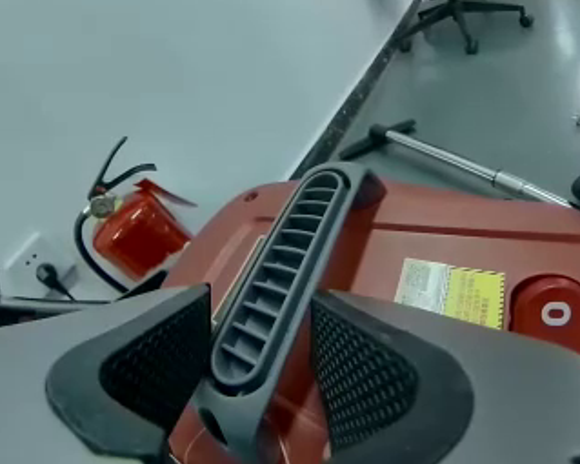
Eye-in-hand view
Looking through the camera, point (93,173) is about 40.7 centimetres away.
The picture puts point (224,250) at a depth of 18.0 centimetres.
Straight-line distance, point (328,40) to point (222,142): 57.8 centimetres.
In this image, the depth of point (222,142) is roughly 59.2 centimetres.
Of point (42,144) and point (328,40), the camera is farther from point (328,40).
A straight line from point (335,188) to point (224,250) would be 8.7 centimetres long.
